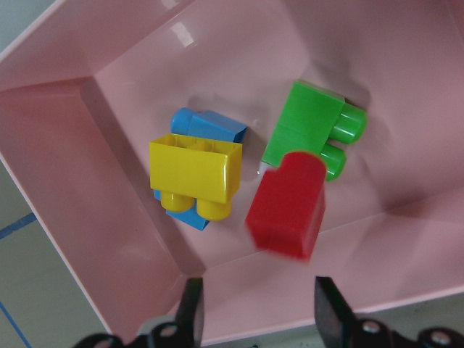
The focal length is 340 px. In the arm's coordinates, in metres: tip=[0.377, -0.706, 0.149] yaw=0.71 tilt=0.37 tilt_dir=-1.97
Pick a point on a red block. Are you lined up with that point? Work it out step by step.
Red block: pixel (284, 217)
Going straight down, the gripper lands at: (279, 251)
Error right in the image ≈ 0.003 m
Error up in the image ≈ 0.024 m
Image right, in the arm's axes = (cos(yaw), sin(yaw)) = (cos(0.71), sin(0.71)) = (0.758, 0.652)
Image up, in the arm's axes = (-sin(yaw), cos(yaw)) = (-0.652, 0.758)
Move = error right · image right + error up · image up = 0.003 · (0.758, 0.652) + 0.024 · (-0.652, 0.758) = (-0.013, 0.020) m
Goal = tip + move = (0.377, -0.706) + (-0.013, 0.020) = (0.364, -0.686) m
Distance to move = √((-0.013)² + 0.020²) = 0.024 m
Lined up (within 0.02 m)? 0.024 ≥ 0.02, so no
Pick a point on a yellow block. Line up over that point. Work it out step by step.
Yellow block: pixel (191, 167)
Going straight down, the gripper lands at: (279, 251)
Error right in the image ≈ -0.071 m
Error up in the image ≈ 0.042 m
Image right, in the arm's axes = (cos(yaw), sin(yaw)) = (cos(0.71), sin(0.71)) = (0.758, 0.652)
Image up, in the arm's axes = (-sin(yaw), cos(yaw)) = (-0.652, 0.758)
Move = error right · image right + error up · image up = -0.071 · (0.758, 0.652) + 0.042 · (-0.652, 0.758) = (-0.081, -0.014) m
Goal = tip + move = (0.377, -0.706) + (-0.081, -0.014) = (0.296, -0.720) m
Distance to move = √((-0.081)² + (-0.014)²) = 0.082 m
Lined up before moving (within 0.02 m)? 0.082 ≥ 0.02, so no
